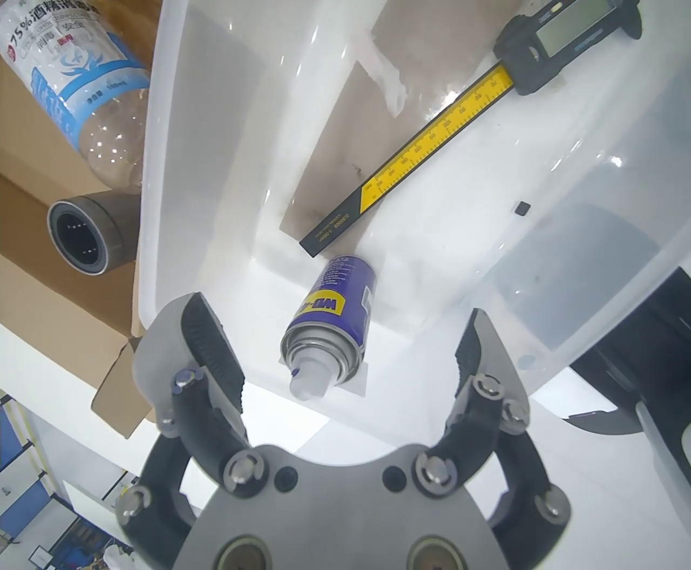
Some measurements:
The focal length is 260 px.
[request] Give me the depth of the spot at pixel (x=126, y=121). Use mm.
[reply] Roughly 129 millimetres.
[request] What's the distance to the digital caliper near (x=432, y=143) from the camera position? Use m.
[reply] It's about 0.152 metres away.
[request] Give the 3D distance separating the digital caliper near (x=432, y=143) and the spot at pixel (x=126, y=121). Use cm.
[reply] It's about 17.2 centimetres.
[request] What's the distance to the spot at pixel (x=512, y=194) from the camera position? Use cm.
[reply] The camera is 16.2 centimetres from the spot at pixel (x=512, y=194).
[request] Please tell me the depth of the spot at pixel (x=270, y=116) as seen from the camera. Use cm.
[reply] Around 16.7 centimetres.
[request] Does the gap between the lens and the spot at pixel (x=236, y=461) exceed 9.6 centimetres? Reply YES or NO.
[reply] NO
